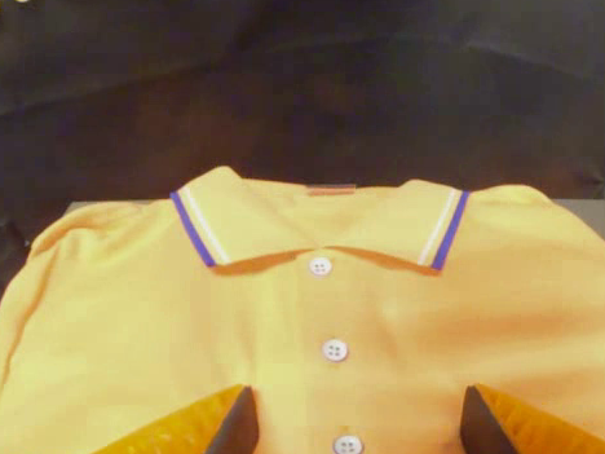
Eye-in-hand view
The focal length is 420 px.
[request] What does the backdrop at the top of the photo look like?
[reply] Dark, black and slightly wrinkled
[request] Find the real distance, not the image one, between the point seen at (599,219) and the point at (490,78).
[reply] 36.9cm.
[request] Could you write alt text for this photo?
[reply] A yellow collared shirt with white buttons and blue-and-white collar trim lies in front of a robot's gripper.
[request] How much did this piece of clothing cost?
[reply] Can't tell from the photo
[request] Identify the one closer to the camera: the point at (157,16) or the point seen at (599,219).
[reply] The point seen at (599,219).
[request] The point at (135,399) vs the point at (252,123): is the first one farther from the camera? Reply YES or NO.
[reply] NO.
